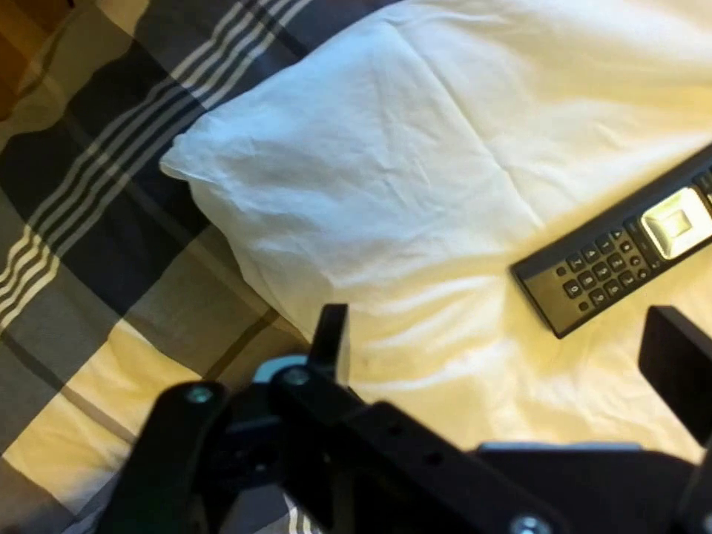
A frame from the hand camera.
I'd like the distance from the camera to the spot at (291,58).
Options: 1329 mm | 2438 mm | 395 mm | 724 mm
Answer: 395 mm
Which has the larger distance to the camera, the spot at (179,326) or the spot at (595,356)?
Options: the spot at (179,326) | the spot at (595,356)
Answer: the spot at (179,326)
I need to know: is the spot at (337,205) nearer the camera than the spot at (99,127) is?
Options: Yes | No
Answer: Yes
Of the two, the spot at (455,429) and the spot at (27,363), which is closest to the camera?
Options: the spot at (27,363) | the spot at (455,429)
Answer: the spot at (455,429)
